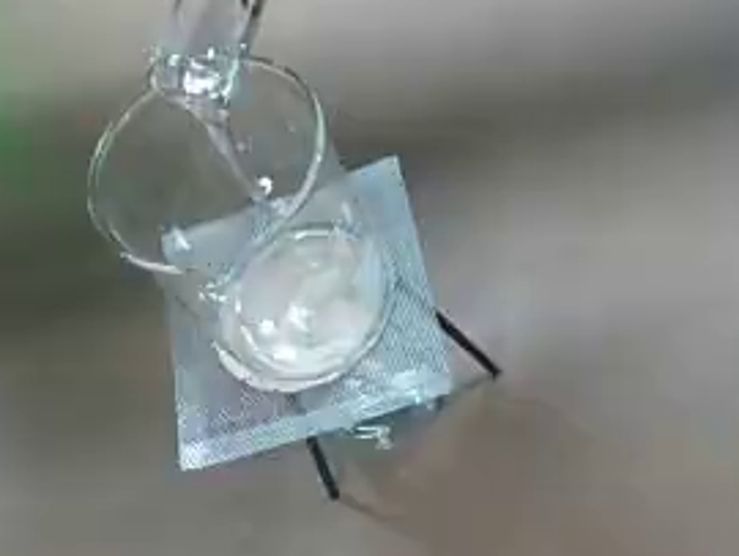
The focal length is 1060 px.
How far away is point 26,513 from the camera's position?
2.072ft

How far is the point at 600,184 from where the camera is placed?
620 mm

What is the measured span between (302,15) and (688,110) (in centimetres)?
27.8

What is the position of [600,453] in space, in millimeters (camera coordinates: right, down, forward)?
(121, 92, 548)

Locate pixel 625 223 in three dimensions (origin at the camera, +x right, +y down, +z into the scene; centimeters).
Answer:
(14.6, -3.1, 60.4)

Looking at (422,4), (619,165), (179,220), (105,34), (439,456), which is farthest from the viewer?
(105,34)

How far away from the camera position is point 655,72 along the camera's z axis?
0.644 m

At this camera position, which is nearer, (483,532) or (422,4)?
(483,532)

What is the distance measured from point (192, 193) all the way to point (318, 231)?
0.051m

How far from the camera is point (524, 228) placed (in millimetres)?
621

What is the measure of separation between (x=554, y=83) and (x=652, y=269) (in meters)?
0.145

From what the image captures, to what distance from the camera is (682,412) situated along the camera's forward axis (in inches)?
21.44

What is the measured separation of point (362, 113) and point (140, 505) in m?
0.283

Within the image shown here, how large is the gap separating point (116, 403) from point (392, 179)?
0.251 m

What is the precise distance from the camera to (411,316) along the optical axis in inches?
18.36

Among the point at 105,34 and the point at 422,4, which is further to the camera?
the point at 105,34

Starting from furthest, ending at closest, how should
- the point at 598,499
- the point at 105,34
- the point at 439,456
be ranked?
the point at 105,34 → the point at 439,456 → the point at 598,499

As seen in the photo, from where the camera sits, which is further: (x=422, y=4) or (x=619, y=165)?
(x=422, y=4)

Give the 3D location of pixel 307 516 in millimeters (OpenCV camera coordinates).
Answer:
(-34, 131, 579)

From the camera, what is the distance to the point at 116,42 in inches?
31.18

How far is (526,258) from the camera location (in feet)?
2.008

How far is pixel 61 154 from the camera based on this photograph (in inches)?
29.80

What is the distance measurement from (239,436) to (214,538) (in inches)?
5.89
